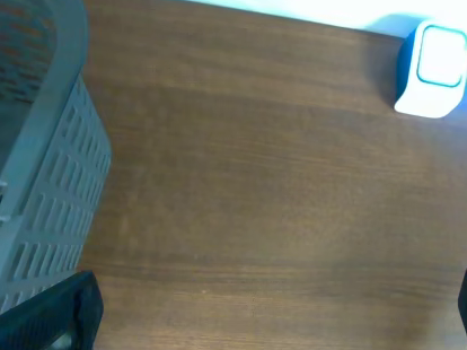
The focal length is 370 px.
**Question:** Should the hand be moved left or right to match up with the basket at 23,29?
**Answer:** For the basket at 23,29, it's left.

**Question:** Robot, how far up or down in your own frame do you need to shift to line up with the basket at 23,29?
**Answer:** 3.5 centimetres up.

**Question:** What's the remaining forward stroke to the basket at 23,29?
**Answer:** The basket at 23,29: 26.6 centimetres.

